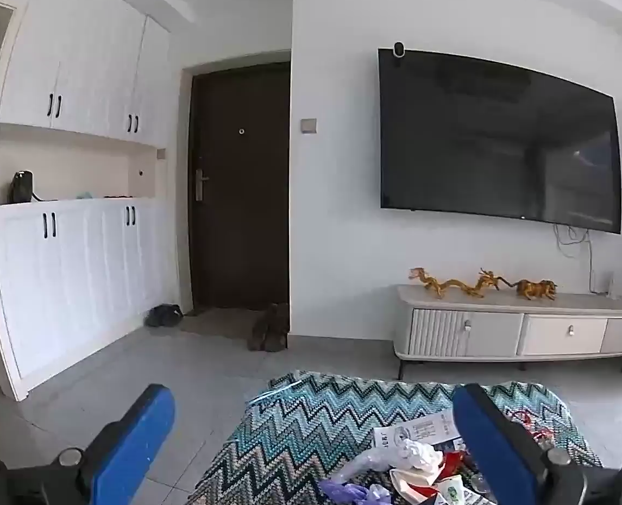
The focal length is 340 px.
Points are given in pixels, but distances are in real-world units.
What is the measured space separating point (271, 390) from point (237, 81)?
2.478 metres

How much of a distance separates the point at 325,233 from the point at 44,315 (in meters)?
1.599

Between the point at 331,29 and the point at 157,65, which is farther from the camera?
the point at 157,65

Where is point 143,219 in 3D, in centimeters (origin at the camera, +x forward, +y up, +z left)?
(220.1, 26.6, 120.8)

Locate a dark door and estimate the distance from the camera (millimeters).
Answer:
[240, 183], 2474 millimeters

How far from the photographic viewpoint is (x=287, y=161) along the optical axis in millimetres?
2366

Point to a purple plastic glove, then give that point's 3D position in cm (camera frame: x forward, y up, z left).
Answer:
[359, 494], at (31.2, -28.2, -5.7)

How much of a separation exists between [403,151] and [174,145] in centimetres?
174.9

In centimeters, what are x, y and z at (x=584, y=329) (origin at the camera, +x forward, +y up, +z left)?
(129.8, -36.4, -145.8)

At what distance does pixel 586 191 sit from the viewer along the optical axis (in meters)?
1.425

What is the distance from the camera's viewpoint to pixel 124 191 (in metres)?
2.243

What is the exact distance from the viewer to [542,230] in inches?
61.44

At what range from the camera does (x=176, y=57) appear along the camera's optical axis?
7.283 feet

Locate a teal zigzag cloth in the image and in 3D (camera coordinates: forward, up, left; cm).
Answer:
(265,466), at (38.7, -29.1, 6.4)

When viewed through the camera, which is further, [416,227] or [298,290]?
[298,290]

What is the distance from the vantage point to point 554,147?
143.9cm

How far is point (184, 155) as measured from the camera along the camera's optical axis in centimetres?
248.6

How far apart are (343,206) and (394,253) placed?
362mm

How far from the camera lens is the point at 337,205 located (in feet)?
5.761

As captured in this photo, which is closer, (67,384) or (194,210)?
(67,384)
